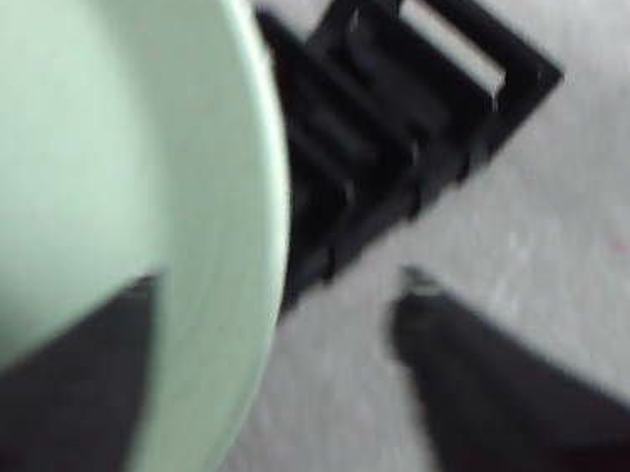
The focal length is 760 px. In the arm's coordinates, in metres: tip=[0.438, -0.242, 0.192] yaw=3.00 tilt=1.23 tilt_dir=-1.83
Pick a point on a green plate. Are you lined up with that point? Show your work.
Green plate: at (5, 79)
Spot straight below the gripper: (222, 401)
Gap right in the image ≈ -0.067 m
Gap up in the image ≈ 0.093 m
Image right, in the arm's axes = (cos(yaw), sin(yaw)) = (cos(3.00), sin(3.00)) = (-0.990, 0.141)
Image up, in the arm's axes = (-sin(yaw), cos(yaw)) = (-0.141, -0.990)
Move = gap right × image right + gap up × image up = -0.067 × (-0.990, 0.141) + 0.093 × (-0.141, -0.990) = (0.053, -0.102) m
New position = tip + move = (0.438, -0.242) + (0.053, -0.102) = (0.491, -0.344) m
Length of the move = √(0.053² + (-0.102)²) = 0.115 m
Lined up (within 0.02 m)? 0.115 ≥ 0.02, so no
